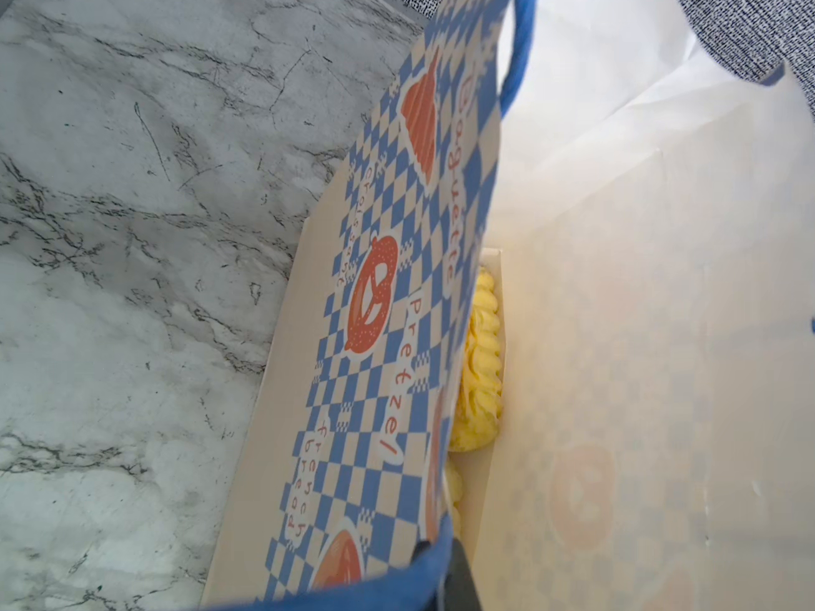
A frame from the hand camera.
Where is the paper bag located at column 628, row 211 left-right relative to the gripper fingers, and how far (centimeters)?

right by 11cm

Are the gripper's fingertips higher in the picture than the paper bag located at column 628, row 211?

no

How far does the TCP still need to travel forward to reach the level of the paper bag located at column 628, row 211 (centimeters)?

approx. 16cm

